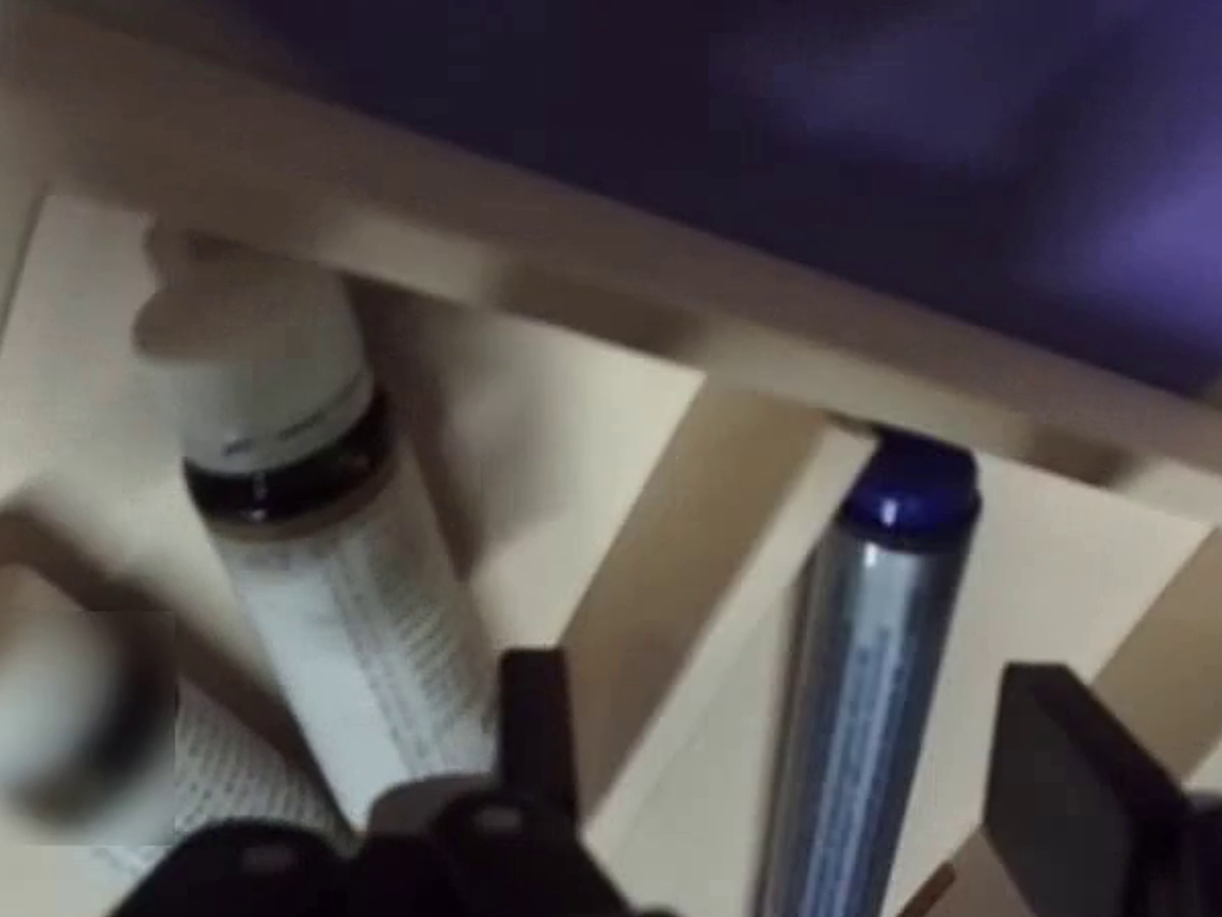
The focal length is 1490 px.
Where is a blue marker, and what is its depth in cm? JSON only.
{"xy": [889, 563], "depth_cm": 18.2}
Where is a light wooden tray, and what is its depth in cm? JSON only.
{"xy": [699, 410], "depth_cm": 18.1}
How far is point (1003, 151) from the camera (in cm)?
17.4
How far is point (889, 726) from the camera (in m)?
0.199
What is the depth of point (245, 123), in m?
0.143
